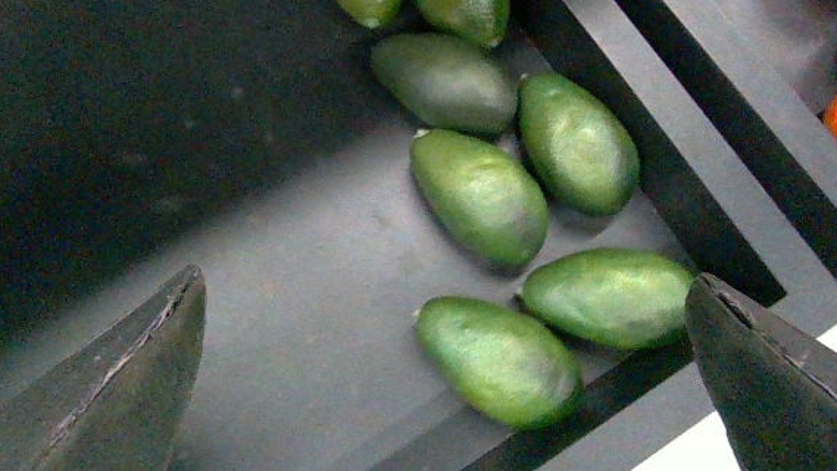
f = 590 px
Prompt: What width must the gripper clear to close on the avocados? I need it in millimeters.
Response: 57 mm.

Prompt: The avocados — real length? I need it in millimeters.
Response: 97 mm.

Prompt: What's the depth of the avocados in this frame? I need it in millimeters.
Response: 326 mm.

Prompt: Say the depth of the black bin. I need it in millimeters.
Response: 416 mm.

